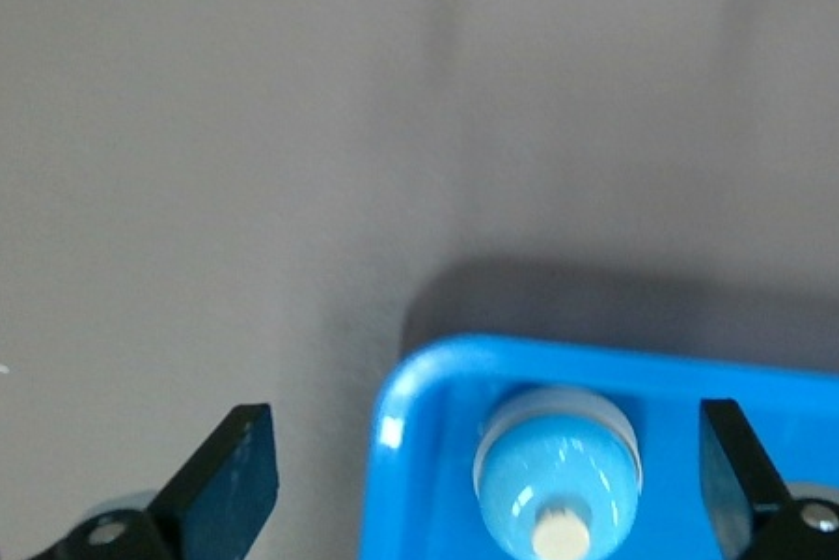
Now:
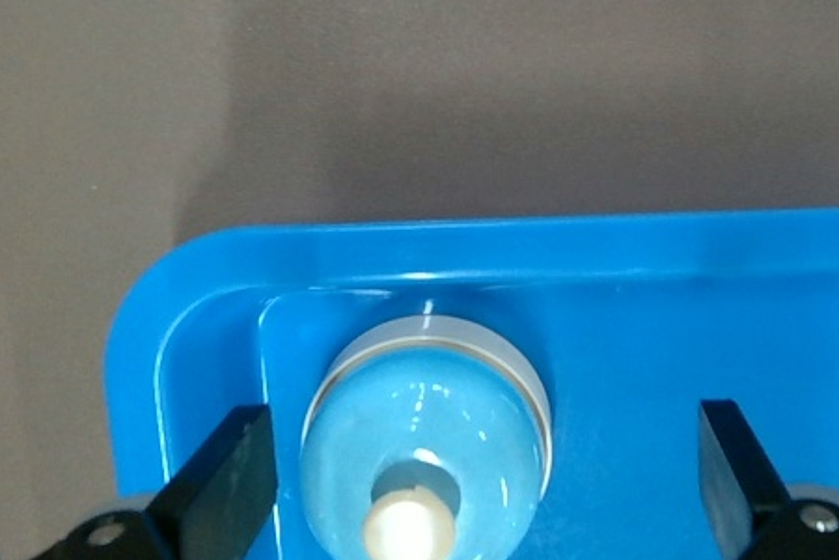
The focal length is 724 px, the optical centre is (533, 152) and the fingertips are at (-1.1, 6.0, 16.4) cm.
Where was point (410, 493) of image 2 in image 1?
[562, 514]
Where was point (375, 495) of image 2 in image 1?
[539, 513]
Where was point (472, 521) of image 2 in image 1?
[597, 532]
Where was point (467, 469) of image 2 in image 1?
[597, 501]
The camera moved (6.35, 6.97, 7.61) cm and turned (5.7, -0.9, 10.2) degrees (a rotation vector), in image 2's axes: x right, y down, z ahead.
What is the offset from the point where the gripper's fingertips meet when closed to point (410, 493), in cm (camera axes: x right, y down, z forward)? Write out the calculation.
In image 1: (562, 514)
Lens distortion: small
With the camera's turn undone = (562, 514) rotated by (-5.7, 0.9, -10.2) degrees = (649, 596)
Shift in x = 649 − 410 = 239 px
Pixels from centre = 649 − 533 = 116 px
Depth = (focal length × move right − pixels from centre × move ahead) ÷ shift = (724 × 6.35 − 116 × 7.61) ÷ 239 = (4597.4 − 882.76) ÷ 239 = 3714.64 ÷ 239 = 15.5 cm
Right of the camera = (x − centre x) × depth ÷ focal length = (410 − 533) × 15.5 ÷ 724 = -2.6 cm
Down from the camera = (y − centre y) × depth ÷ focal length = (493 − 152) × 15.5 ÷ 724 = 7.3 cm
Offset = (right, down, depth) − fingertips = (-2.6, 7.3, 15.5) − (-1.1, 6.0, 16.4) = (-1.5, 1.3, -0.9) cm
Between the fingers? maybe
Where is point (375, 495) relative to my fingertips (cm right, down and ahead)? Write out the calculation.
In image 1: (539, 513)
Lens distortion: small
With the camera's turn undone = (539, 513) rotated by (-5.7, 0.9, -10.2) degrees = (625, 600)
Shift in x = 625 − 375 = 250 px
Pixels from centre = 625 − 533 = 92 px
Depth = (focal length × move right − pixels from centre × move ahead) ÷ shift = (724 × 6.35 − 92 × 7.61) ÷ 250 = (4597.4 − 700.12) ÷ 250 = 3897.28 ÷ 250 = 15.6 cm
Right of the camera = (x − centre x) × depth ÷ focal length = (375 − 533) × 15.6 ÷ 724 = -3.4 cm
Down from the camera = (y − centre y) × depth ÷ focal length = (495 − 152) × 15.6 ÷ 724 = 7.4 cm
Offset = (right, down, depth) − fingertips = (-3.4, 7.4, 15.6) − (-1.1, 6.0, 16.4) = (-2.3, 1.4, -0.8) cm
Between the fingers? maybe
